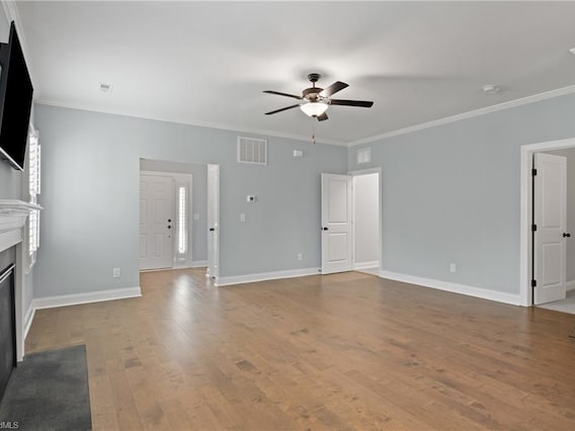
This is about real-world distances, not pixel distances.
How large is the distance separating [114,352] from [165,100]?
3.17 metres

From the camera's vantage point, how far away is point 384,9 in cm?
265

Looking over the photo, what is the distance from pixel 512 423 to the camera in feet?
6.83

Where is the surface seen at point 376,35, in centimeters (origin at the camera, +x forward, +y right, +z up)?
(304, 76, 153)

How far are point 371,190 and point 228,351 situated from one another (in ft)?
20.0

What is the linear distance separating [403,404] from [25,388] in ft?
8.73

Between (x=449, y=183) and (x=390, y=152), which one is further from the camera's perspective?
(x=390, y=152)

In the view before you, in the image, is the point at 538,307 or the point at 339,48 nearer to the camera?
the point at 339,48

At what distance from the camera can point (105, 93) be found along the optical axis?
15.0ft

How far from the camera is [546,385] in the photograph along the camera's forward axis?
2518 mm

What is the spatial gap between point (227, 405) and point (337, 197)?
553 centimetres

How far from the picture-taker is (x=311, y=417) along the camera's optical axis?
86.6 inches

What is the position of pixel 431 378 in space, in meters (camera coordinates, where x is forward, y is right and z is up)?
(2.66, 1.08, -1.23)

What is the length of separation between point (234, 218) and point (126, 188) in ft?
5.88

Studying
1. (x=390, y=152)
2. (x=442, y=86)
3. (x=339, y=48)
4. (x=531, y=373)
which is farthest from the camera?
(x=390, y=152)

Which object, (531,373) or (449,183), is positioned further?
(449,183)

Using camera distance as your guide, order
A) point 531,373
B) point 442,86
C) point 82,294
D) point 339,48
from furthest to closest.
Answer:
point 82,294
point 442,86
point 339,48
point 531,373

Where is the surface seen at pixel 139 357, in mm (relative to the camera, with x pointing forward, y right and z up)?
(3167, -1285, -1235)

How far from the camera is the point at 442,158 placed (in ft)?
18.9

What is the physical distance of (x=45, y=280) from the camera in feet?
16.0

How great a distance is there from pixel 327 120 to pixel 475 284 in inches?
134

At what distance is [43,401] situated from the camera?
247cm

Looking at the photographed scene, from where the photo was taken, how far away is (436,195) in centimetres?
587
